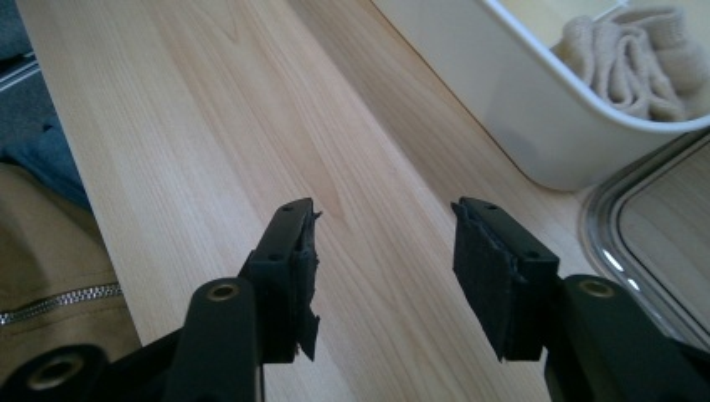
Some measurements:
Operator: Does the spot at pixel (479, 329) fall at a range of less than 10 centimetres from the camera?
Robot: No
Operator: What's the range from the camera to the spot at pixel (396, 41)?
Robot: It's 22.5 centimetres away.
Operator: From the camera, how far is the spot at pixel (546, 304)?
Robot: Roughly 7.0 centimetres from the viewpoint.
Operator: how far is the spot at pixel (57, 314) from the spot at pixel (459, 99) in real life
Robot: Around 25.8 centimetres.
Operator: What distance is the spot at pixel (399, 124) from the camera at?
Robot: 20.7 centimetres, roughly.
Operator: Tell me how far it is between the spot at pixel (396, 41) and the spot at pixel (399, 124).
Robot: Somewhere around 5.8 centimetres.
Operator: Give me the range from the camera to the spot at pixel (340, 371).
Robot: 17.1 centimetres, roughly.
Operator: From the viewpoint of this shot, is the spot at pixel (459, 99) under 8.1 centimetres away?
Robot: No
